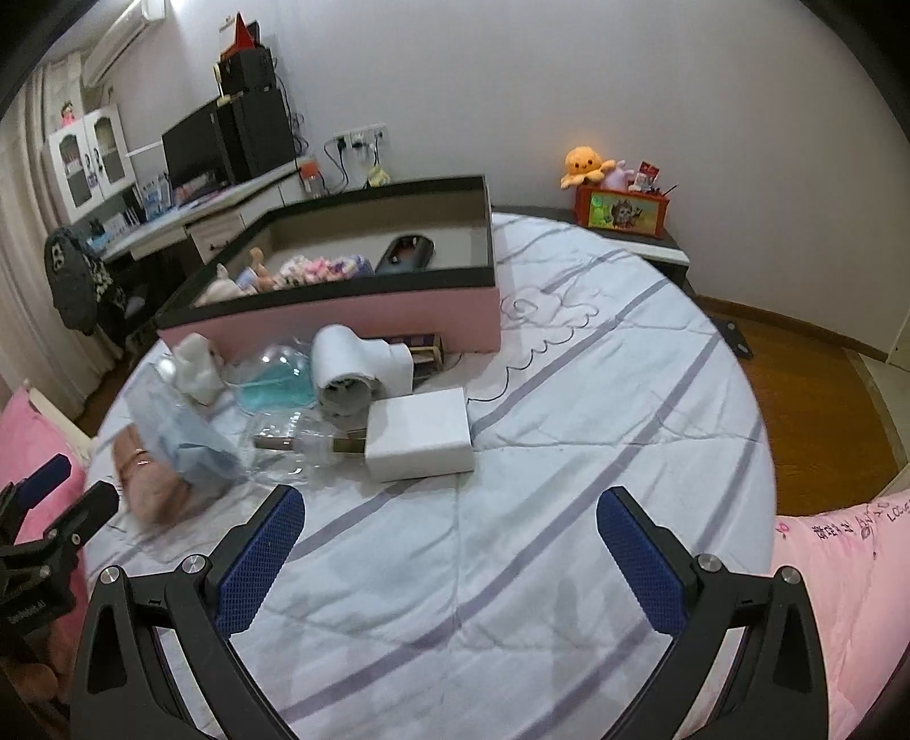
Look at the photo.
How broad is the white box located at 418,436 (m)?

Around 0.049 meters, I'd say.

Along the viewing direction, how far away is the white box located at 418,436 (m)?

The depth is 0.160 meters.

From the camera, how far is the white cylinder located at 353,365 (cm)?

Approximately 16.1 centimeters.

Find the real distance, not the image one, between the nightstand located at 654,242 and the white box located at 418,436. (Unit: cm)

roughly 122.3 centimeters

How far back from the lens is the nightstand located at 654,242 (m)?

Somewhere near 0.985 meters.

